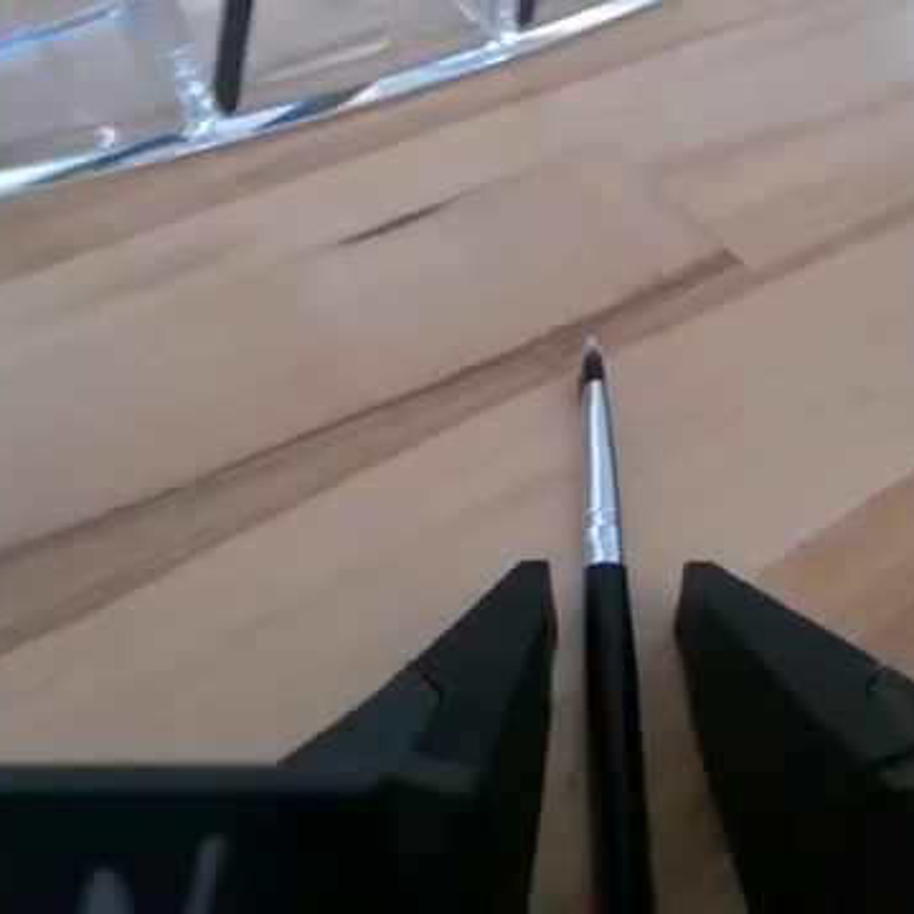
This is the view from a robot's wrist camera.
**Question:** If you faced the camera, which of your ears, left or right, would be nearer to the silver ferrule?
**Answer:** Left.

**Question:** Is the silver ferrule lost if only the right half of the frame is kept?
**Answer:** No.

